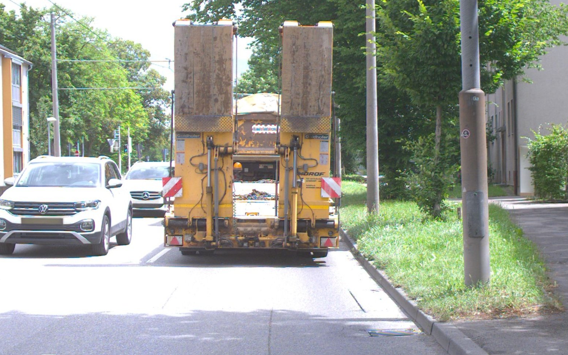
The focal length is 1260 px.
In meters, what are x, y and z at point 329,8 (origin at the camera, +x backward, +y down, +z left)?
(-39.00, -5.18, -1.39)

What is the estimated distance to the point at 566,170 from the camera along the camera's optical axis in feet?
125

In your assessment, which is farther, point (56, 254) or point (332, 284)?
point (56, 254)

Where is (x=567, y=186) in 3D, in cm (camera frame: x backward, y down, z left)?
(-3834, 28, -857)

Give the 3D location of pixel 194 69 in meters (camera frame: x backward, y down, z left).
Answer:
(-17.45, -1.49, 1.25)

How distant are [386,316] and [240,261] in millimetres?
6679

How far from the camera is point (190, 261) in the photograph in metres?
18.9

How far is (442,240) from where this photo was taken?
18326 millimetres

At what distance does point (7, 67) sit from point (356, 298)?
61.5 meters

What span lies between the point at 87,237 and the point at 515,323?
32.0 ft

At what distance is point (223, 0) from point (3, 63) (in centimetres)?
3076

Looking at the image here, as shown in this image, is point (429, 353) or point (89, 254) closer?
point (429, 353)

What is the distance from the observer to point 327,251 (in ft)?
58.5

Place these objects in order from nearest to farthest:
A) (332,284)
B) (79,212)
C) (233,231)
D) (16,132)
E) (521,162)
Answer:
1. (332,284)
2. (233,231)
3. (79,212)
4. (521,162)
5. (16,132)

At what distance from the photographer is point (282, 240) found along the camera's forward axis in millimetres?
17777

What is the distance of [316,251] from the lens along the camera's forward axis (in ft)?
58.2

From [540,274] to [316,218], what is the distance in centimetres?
466

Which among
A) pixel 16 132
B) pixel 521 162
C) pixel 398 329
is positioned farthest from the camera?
pixel 16 132

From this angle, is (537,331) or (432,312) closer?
(537,331)

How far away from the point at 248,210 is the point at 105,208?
8.52 ft

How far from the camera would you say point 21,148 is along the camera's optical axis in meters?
73.9

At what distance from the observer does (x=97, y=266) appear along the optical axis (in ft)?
58.5

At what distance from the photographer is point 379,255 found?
17850 millimetres
